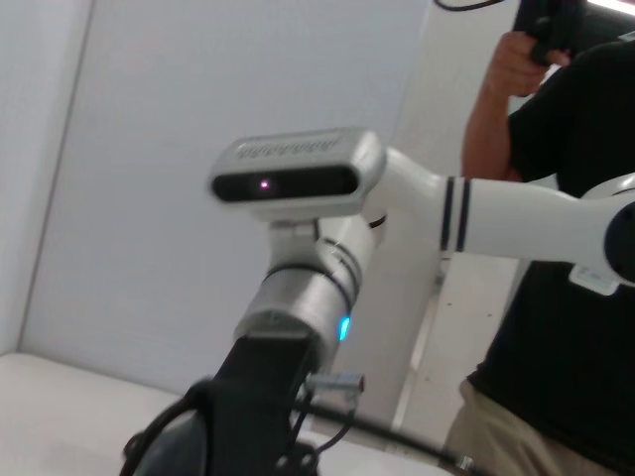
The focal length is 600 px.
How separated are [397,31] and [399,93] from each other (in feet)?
0.239

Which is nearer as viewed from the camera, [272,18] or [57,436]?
[57,436]

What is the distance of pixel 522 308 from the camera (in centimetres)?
90.5

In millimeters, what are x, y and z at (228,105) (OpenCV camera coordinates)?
(-100, -165, 738)

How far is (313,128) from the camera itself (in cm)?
73.8

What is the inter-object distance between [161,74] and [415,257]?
43.37 inches

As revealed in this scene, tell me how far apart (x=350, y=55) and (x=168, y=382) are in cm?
46.2

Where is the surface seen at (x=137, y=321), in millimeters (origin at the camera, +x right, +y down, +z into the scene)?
(-217, 102, 761)

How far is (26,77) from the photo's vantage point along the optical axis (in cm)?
64.1

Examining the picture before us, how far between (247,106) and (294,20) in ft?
0.381

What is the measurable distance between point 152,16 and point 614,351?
0.712m

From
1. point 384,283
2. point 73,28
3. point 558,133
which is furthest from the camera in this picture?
point 384,283

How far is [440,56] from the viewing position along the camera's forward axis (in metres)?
1.738

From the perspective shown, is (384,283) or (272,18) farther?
(384,283)

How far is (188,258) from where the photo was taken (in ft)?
2.470

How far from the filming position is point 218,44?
0.734 meters

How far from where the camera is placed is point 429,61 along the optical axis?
5.701 ft

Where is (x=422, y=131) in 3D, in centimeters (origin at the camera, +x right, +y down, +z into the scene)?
(32.1, -31.7, 174.9)

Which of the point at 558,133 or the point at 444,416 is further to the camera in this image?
the point at 444,416

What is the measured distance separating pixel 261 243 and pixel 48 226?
0.269 meters

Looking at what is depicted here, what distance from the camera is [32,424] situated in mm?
606

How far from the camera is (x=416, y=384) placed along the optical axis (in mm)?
1720

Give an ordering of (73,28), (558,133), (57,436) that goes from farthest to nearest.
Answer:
(558,133) > (73,28) > (57,436)
